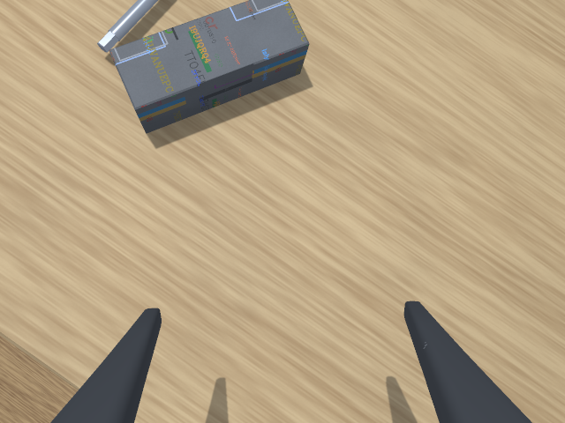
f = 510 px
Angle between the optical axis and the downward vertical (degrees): 12°
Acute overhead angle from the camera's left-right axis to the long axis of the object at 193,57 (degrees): 25°
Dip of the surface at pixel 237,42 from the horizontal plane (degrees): 0°
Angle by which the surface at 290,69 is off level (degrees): 90°
